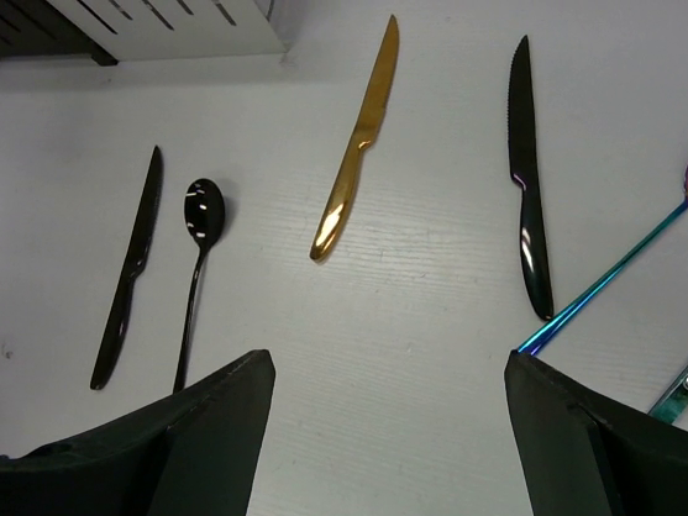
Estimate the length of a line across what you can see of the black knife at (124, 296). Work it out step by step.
Real size ≈ 20.3 cm
Edge pixels: (99, 389), (162, 158)
Size in pixels = √((162 − 99)² + (389 − 158)²) = 239 px
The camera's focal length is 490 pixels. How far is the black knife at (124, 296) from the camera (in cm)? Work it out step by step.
Distance from the camera = focal length × real size / size in pixels = 490 × 20.3 / 239 = 41.6 cm
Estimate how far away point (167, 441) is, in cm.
8.2
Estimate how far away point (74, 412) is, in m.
0.393
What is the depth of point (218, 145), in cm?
41.6
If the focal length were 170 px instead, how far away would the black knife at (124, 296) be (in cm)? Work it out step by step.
Distance from the camera = focal length × real size / size in pixels = 170 × 20.3 / 239 = 14.4 cm
